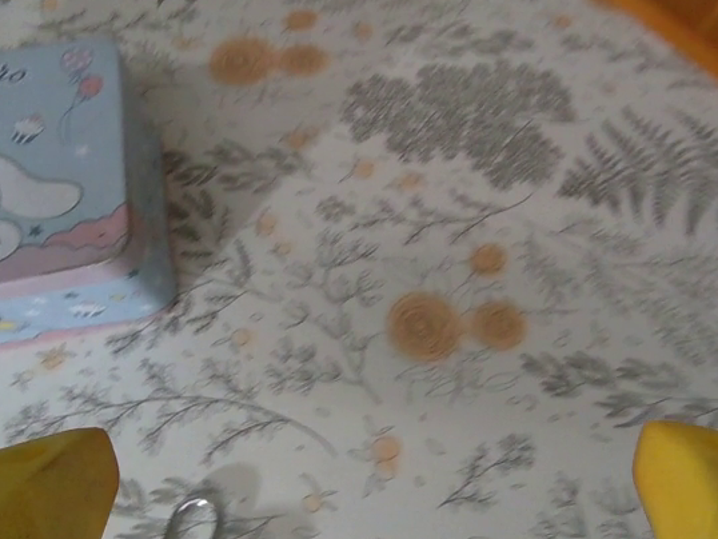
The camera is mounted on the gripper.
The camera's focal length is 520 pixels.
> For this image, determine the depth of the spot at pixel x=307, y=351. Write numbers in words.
Twenty-seven centimetres
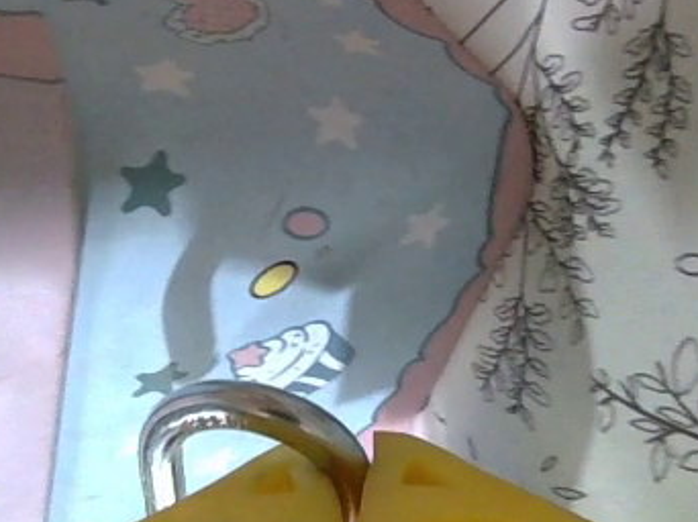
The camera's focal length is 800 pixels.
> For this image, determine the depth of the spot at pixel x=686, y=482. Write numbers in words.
Nine centimetres
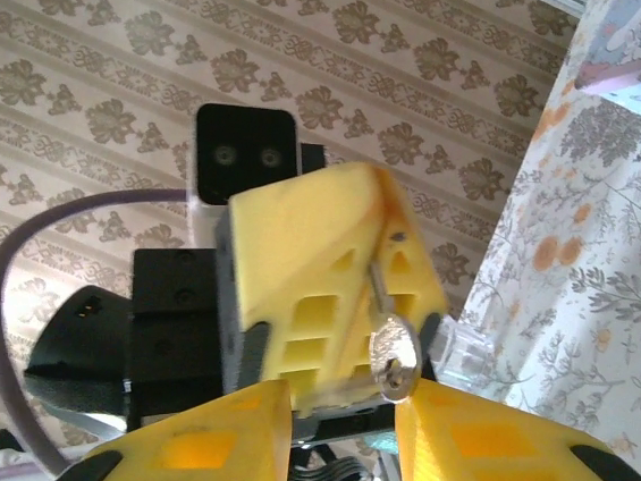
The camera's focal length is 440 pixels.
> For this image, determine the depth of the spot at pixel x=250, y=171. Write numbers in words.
Eighteen centimetres
